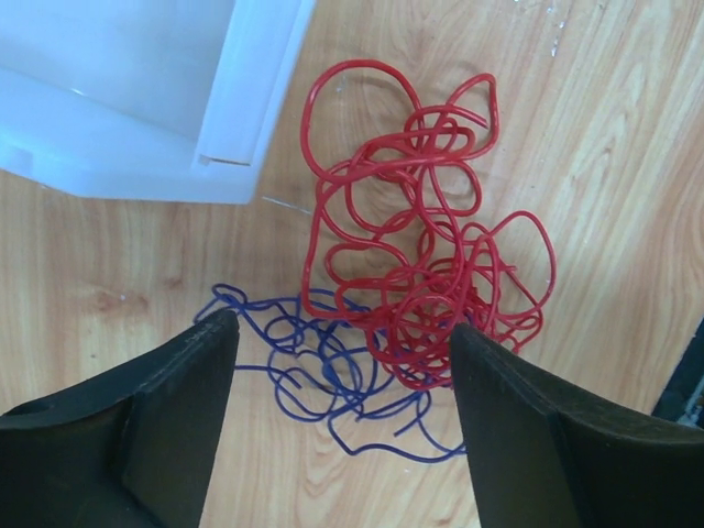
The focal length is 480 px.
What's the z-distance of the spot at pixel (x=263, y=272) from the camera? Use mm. about 222 millimeters
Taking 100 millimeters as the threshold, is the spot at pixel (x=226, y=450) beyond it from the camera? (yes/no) yes
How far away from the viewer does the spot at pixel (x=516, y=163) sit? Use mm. about 208 millimeters
